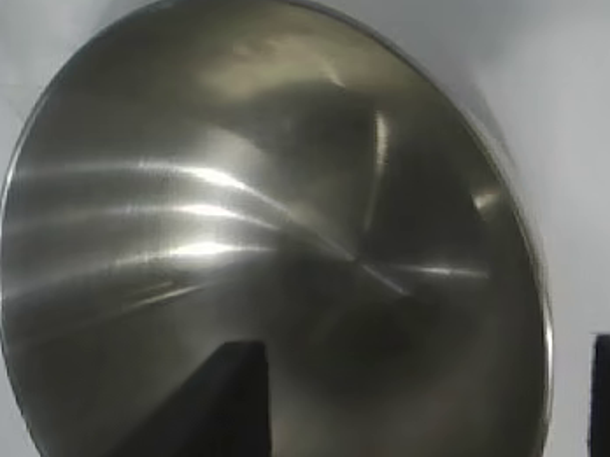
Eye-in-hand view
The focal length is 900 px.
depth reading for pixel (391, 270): 351 millimetres.
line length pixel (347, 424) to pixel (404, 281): 60 millimetres.
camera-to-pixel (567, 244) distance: 327 millimetres.
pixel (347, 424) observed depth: 356 millimetres.
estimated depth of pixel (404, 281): 349 millimetres.
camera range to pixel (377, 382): 353 millimetres.
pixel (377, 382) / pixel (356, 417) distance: 16 millimetres.
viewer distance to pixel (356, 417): 355 millimetres.
